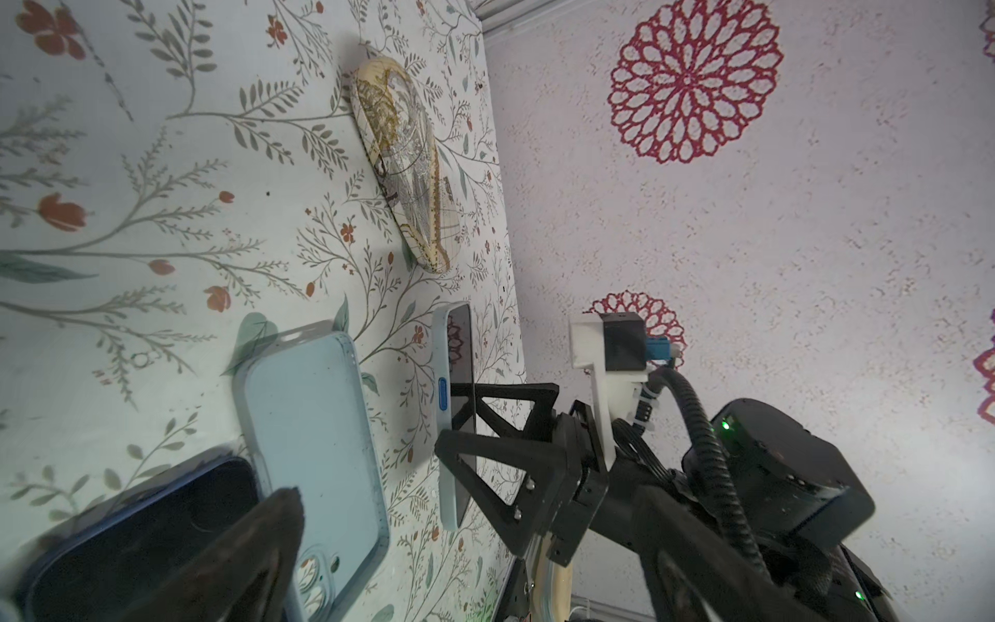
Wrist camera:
jaw tips to the phone at (461, 411) forward along the gripper's axis ... 13.1 cm.
side offset from the gripper to the phone at (461, 411) ... 0.9 cm to the left.
